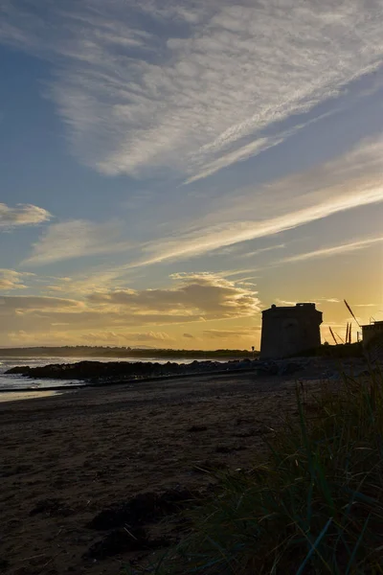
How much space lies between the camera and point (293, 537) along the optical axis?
2.77 m

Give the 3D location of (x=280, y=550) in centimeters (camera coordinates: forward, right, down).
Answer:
(277, 45, 134)

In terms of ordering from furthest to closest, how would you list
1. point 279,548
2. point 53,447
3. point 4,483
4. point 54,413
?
point 54,413 → point 53,447 → point 4,483 → point 279,548

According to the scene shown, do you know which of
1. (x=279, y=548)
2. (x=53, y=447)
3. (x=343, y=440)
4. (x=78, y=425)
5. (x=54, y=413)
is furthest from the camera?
(x=54, y=413)

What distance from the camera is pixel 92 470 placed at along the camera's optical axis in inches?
246

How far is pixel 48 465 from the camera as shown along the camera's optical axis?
6.79 meters

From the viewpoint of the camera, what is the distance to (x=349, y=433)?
3.37 m

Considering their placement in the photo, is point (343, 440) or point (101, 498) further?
point (101, 498)

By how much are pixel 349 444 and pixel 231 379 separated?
19.6m

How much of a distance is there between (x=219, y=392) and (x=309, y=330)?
2005 cm

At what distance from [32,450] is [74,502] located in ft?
10.7

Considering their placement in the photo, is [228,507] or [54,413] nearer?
[228,507]

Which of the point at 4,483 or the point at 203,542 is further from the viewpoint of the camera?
the point at 4,483

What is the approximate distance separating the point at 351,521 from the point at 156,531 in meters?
1.85

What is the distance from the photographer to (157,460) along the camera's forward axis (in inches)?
249

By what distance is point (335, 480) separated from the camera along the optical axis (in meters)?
3.07

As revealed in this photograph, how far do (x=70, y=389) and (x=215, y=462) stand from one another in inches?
787

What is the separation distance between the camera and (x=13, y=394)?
22.8m

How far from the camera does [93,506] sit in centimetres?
487

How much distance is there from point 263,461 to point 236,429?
3.85 metres

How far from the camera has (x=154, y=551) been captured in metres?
3.72

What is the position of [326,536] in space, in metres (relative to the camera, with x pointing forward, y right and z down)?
(2.70, 0.67, 1.23)

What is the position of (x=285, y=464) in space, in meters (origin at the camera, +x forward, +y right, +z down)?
(3.42, 0.59, 1.11)
